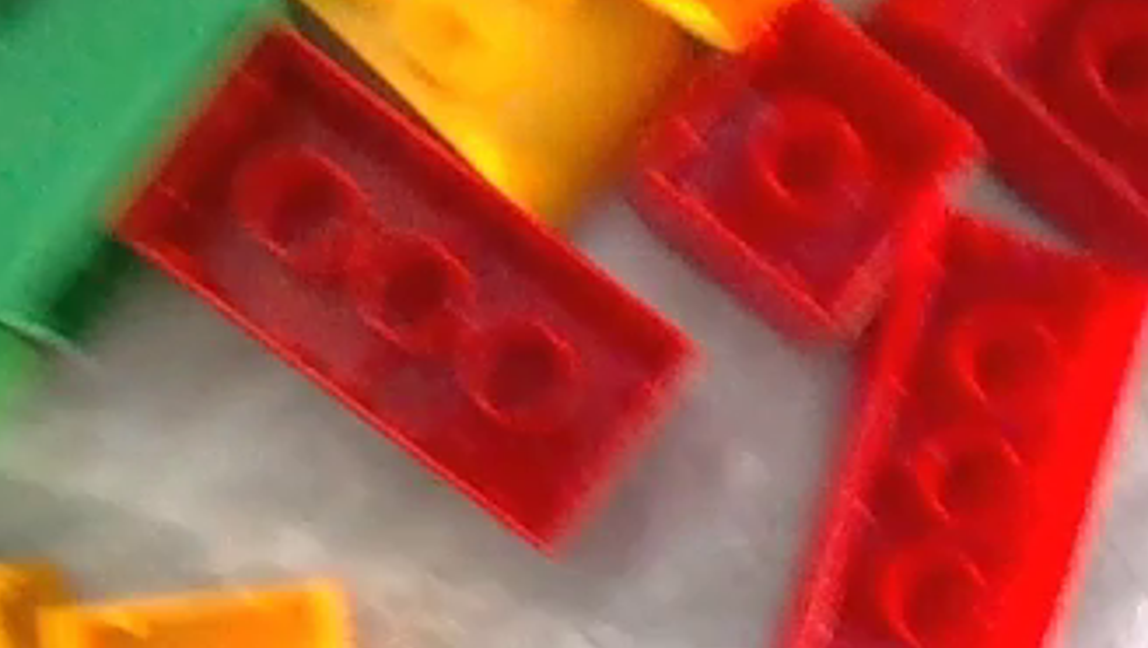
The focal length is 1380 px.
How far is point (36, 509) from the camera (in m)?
0.178
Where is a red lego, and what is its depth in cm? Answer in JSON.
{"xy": [302, 208], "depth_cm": 16.3}
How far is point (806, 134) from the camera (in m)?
0.171
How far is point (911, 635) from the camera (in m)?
0.175
